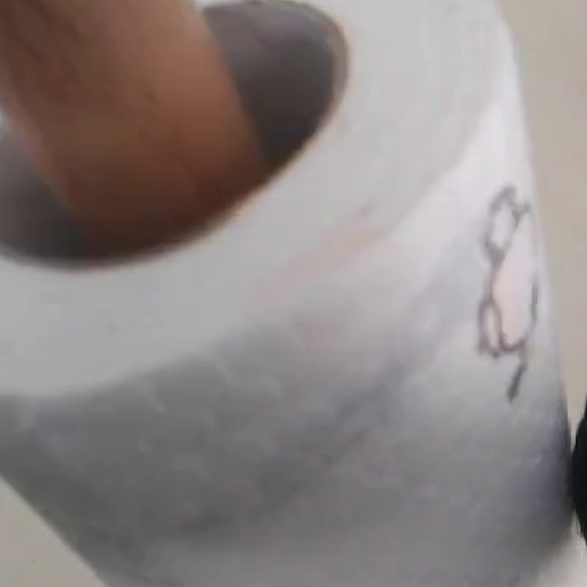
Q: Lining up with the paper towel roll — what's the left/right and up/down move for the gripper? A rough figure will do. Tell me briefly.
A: That's 0 cm right and 3 cm up.
